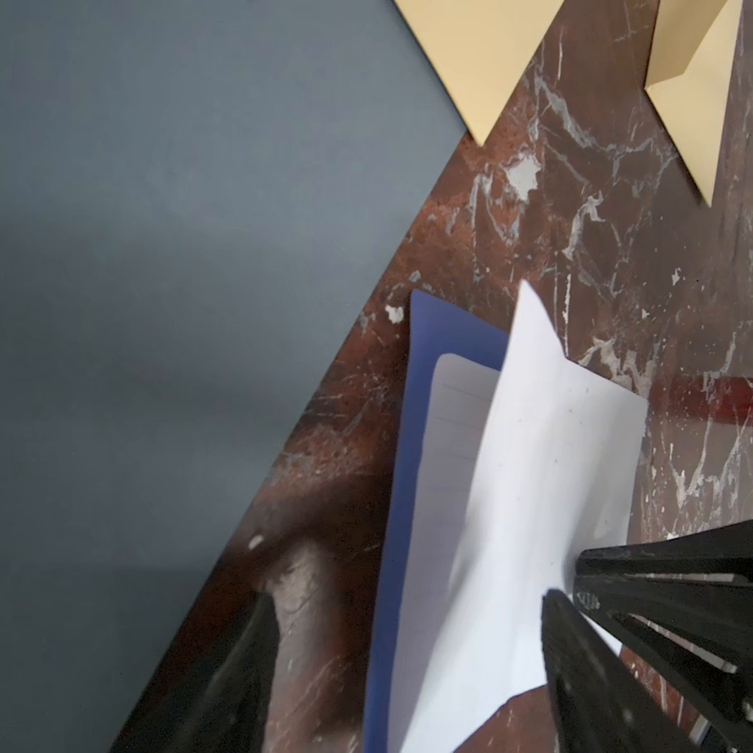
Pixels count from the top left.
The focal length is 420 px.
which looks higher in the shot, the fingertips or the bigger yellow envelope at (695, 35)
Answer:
The bigger yellow envelope at (695, 35).
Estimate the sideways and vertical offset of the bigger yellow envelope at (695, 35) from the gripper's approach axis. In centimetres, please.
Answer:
Right 14.1 cm, up 13.4 cm.
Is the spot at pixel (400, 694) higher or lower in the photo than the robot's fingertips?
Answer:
Lower.
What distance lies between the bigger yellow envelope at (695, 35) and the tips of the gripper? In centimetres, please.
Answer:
27.5 cm.
